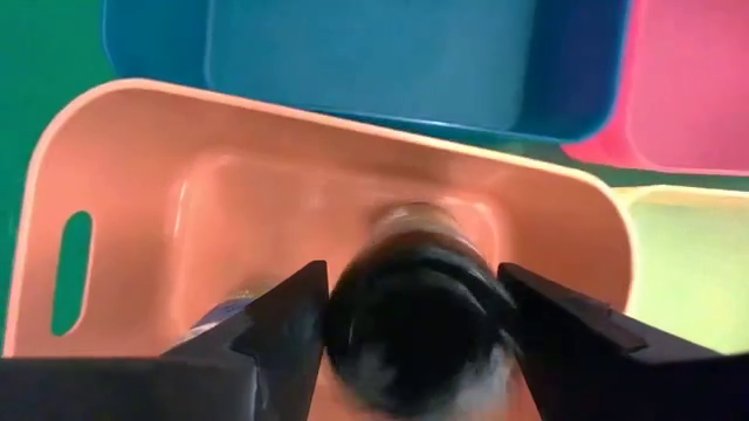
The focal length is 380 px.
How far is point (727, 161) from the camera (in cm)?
21.0
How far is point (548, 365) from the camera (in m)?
0.078
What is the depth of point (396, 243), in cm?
9.0
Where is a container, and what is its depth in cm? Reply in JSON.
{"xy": [476, 71], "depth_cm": 20.2}
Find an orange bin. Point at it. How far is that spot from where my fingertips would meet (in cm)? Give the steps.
Where the fingertips would meet: pixel (414, 277), depth ≈ 10.9 cm
Orange bin: pixel (232, 187), depth ≈ 19.9 cm
Ahead = object depth − fingertip depth = 19.9 − 10.9 = 9.0 cm
Right of the fingertips ≈ -8.7 cm
Down from the fingertips ≈ -3.1 cm
Straight-line distance = √(ahead² + right² + down²) = √(9.0² + (-8.7)² + (-3.1)²) = 12.9 cm
